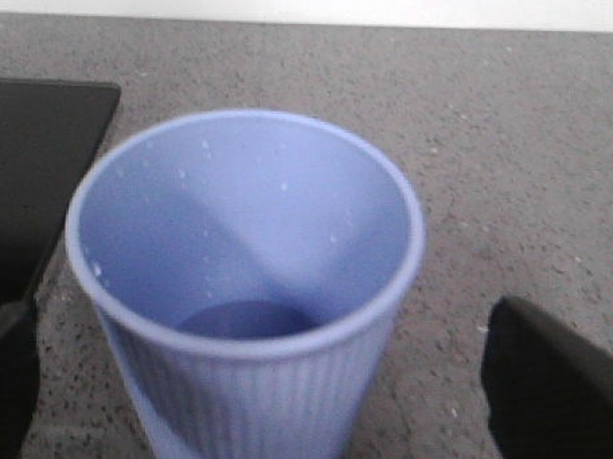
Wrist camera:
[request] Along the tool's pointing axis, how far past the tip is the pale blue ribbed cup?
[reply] approximately 9.0 cm
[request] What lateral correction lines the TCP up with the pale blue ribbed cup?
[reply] 0.9 cm to the left
